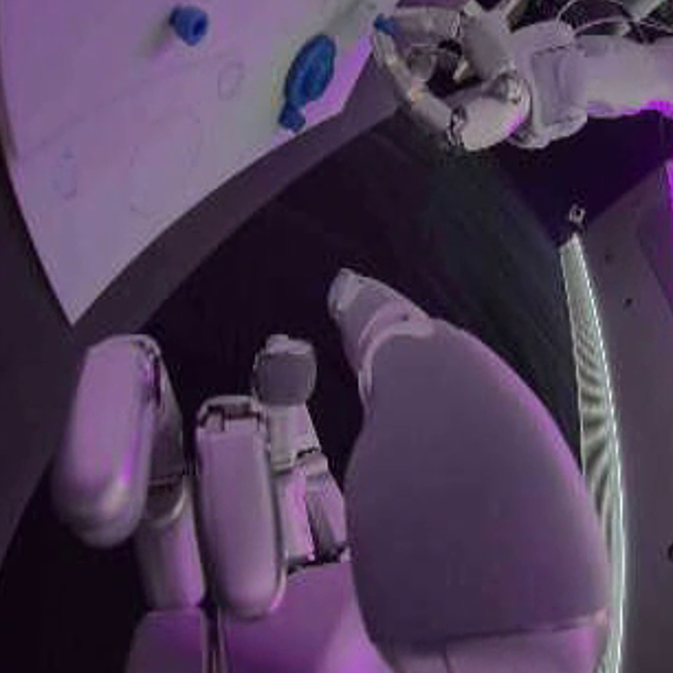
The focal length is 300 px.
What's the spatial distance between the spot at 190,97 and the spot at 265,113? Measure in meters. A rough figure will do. around 0.10 m
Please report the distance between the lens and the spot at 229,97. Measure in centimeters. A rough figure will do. around 19 cm
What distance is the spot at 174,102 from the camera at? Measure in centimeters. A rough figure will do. around 14 cm
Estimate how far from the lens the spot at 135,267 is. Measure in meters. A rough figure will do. around 0.23 m
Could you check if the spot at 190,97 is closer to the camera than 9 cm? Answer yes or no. no
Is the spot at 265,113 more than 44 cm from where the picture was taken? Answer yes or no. no
